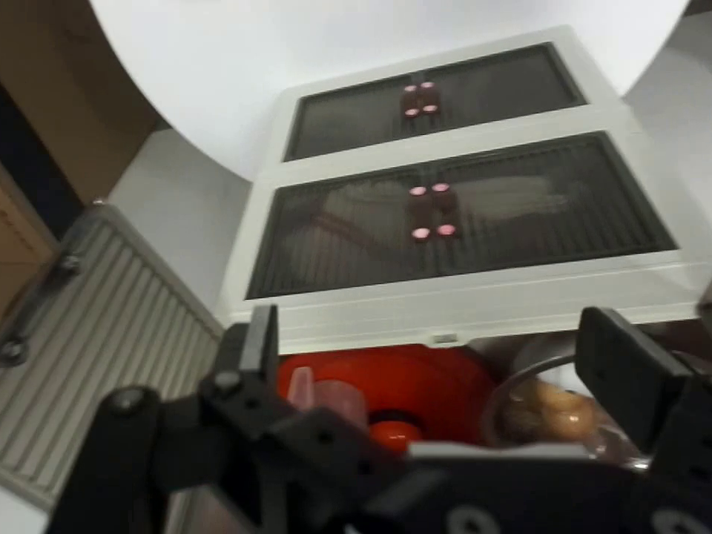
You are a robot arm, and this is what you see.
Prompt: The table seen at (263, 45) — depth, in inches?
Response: 34.4 in

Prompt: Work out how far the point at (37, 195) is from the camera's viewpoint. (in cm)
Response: 123.6 cm

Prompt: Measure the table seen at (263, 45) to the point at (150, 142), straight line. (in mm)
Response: 918 mm

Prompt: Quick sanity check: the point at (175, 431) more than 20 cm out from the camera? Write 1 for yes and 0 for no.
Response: 0

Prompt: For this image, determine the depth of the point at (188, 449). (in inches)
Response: 4.3 in

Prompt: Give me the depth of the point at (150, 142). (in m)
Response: 1.650 m

